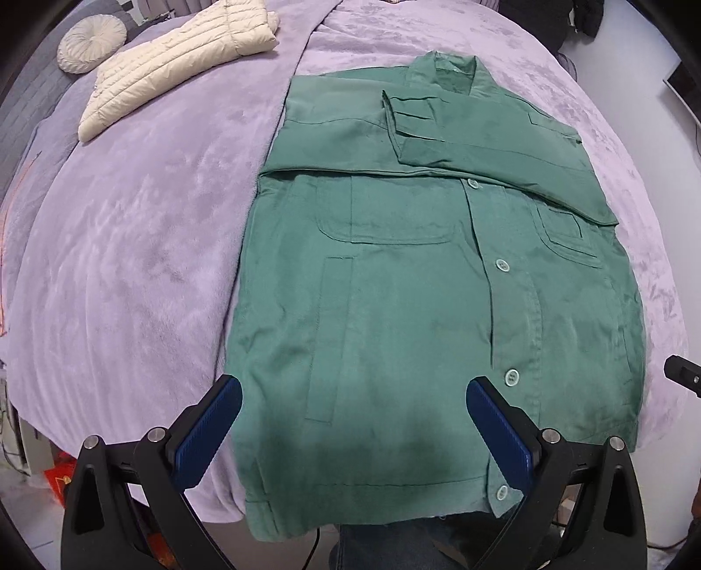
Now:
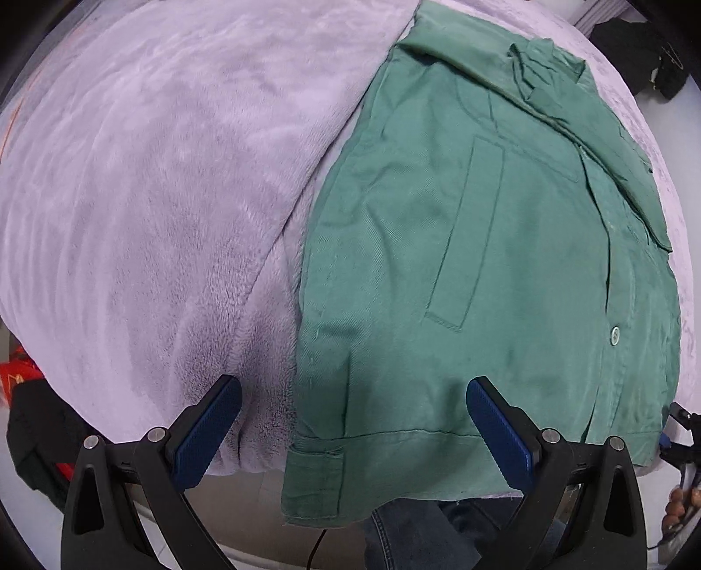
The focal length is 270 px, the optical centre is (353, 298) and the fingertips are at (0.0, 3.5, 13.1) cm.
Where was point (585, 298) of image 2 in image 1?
[457, 363]
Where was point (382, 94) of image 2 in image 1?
[252, 247]
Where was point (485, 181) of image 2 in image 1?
[336, 304]
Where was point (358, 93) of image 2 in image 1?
[233, 260]
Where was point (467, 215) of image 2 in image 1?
[322, 342]
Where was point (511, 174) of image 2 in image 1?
[361, 284]
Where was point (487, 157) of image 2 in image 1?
[337, 278]
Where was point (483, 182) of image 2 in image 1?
[334, 306]
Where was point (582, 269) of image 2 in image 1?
[450, 339]
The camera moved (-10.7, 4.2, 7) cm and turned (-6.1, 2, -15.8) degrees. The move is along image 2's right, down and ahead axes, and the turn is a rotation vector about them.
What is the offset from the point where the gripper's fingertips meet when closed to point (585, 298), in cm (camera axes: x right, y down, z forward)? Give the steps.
Match in image 1: (457, 363)
Lens distortion: too large to triangulate
Depth by eye ≈ 13.7 cm
Right of the camera ≈ 16.3 cm
Down from the camera ≈ 0.0 cm
Offset = (right, down, depth) - fingertips = (16.3, 0.0, 13.7) - (0.0, 3.5, 13.1) = (16.3, -3.5, 0.6) cm
Would closing now pinch that exact spot? no
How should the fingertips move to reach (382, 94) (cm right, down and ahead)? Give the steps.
Match in image 1: (252, 247)
Lens distortion: too large to triangulate
Depth by eye ≈ 14.6 cm
Right of the camera ≈ 2.0 cm
Down from the camera ≈ -14.1 cm
Offset = (right, down, depth) - fingertips = (2.0, -14.1, 14.6) - (0.0, 3.5, 13.1) = (2.0, -17.6, 1.5) cm
Would closing now pinch that exact spot? no
